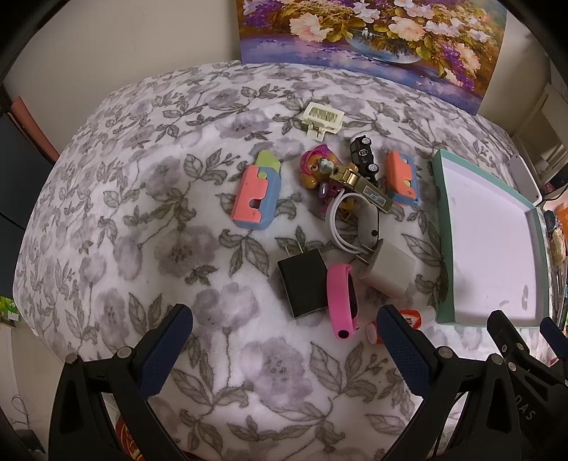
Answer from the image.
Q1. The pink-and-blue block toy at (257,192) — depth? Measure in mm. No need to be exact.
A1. 216 mm

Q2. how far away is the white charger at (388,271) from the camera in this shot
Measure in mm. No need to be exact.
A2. 175 mm

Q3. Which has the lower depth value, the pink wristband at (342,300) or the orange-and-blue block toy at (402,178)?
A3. the pink wristband

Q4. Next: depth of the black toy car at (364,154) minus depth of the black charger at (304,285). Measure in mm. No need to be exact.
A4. 46 mm

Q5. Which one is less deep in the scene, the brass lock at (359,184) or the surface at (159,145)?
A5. the brass lock at (359,184)

